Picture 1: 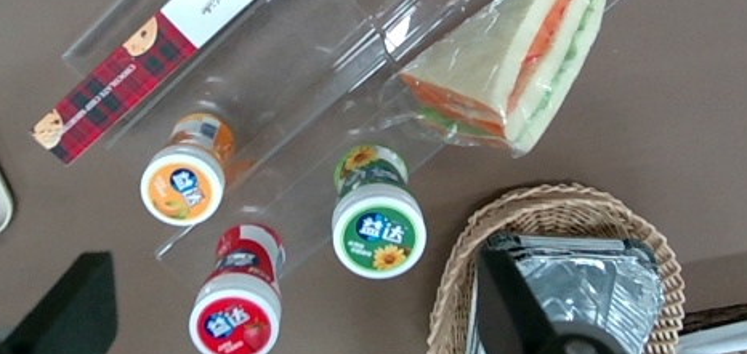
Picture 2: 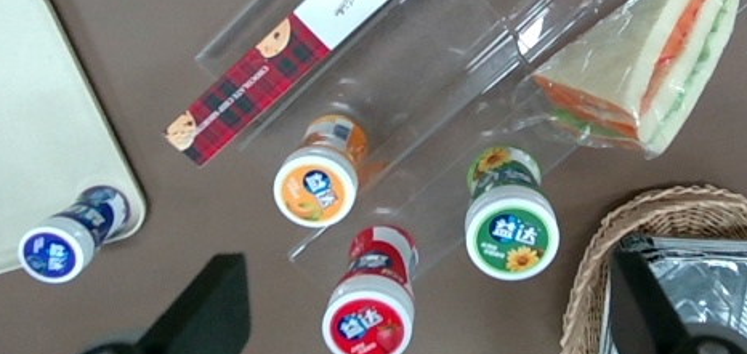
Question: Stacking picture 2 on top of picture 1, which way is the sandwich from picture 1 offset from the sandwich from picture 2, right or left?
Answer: left

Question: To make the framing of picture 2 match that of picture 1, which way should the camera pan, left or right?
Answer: right

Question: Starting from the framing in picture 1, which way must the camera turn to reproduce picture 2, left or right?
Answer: left

